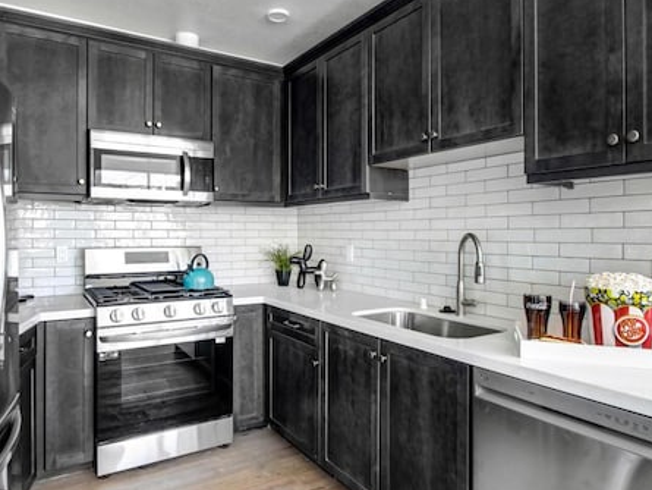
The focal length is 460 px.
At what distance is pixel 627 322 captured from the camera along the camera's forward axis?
1509 mm

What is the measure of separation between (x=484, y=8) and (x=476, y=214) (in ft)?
3.16

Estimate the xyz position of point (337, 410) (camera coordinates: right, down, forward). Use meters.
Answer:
(0.06, 0.85, 2.42)

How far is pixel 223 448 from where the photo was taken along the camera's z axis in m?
2.89

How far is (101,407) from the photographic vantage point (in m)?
2.52

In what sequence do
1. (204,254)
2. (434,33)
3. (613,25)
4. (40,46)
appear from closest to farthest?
1. (613,25)
2. (434,33)
3. (40,46)
4. (204,254)

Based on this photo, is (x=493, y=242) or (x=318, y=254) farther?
(x=318, y=254)

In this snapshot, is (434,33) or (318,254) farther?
(318,254)

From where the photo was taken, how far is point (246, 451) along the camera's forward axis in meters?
2.86

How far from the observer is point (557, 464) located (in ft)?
4.73

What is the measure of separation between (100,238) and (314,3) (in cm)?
205

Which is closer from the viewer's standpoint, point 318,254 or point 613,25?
point 613,25

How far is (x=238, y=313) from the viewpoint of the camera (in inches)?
119

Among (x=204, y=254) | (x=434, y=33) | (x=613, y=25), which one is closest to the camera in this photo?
(x=613, y=25)

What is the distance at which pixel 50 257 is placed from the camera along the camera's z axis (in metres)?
2.94

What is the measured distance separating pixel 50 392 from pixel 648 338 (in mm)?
2700

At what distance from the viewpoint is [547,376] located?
1436 millimetres

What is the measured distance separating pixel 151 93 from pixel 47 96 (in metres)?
0.60

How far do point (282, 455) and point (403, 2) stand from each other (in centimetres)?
263

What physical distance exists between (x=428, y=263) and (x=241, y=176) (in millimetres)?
1483

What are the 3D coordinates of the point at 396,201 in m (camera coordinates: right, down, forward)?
(0.44, -0.27, 2.93)

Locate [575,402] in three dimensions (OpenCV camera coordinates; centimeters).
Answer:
(72, 45, 138)

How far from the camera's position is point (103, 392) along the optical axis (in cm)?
252
